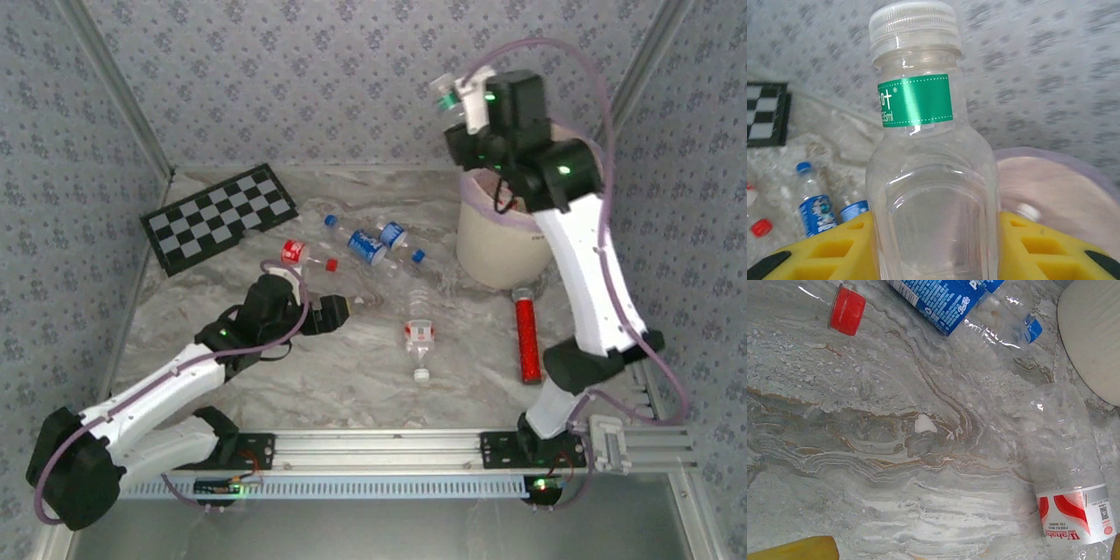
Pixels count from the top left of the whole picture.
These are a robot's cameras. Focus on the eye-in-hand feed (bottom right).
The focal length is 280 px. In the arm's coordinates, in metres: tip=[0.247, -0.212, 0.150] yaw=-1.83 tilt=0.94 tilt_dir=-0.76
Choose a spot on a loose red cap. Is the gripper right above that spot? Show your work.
Loose red cap: at (847, 309)
Spot straight below the gripper: (871, 546)
Error right in the image ~ -0.047 m
Error up in the image ~ 0.153 m
Image right, in the arm's axes = (cos(yaw), sin(yaw)) = (cos(-1.83), sin(-1.83)) = (-0.256, -0.967)
Image up, in the arm's axes = (-sin(yaw), cos(yaw)) = (0.967, -0.256)
Move = error right * image right + error up * image up = -0.047 * (-0.256, -0.967) + 0.153 * (0.967, -0.256) = (0.160, 0.006) m
Target = tip + move = (0.247, -0.212) + (0.160, 0.006) = (0.407, -0.206) m
Length of the move = sqrt(0.160**2 + 0.006**2) = 0.160 m
Lined up (within 0.02 m)? 0.160 >= 0.02, so no
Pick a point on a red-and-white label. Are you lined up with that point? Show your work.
Red-and-white label: at (1071, 502)
Spot straight below the gripper: (871, 546)
Error right in the image ~ 0.159 m
Error up in the image ~ 0.038 m
Image right, in the arm's axes = (cos(yaw), sin(yaw)) = (cos(-1.83), sin(-1.83)) = (-0.256, -0.967)
Image up, in the arm's axes = (-sin(yaw), cos(yaw)) = (0.967, -0.256)
Move = error right * image right + error up * image up = 0.159 * (-0.256, -0.967) + 0.038 * (0.967, -0.256) = (-0.004, -0.163) m
Target = tip + move = (0.247, -0.212) + (-0.004, -0.163) = (0.243, -0.375) m
Length of the move = sqrt((-0.004)**2 + (-0.163)**2) = 0.163 m
Lined up (within 0.02 m)? 0.163 >= 0.02, so no
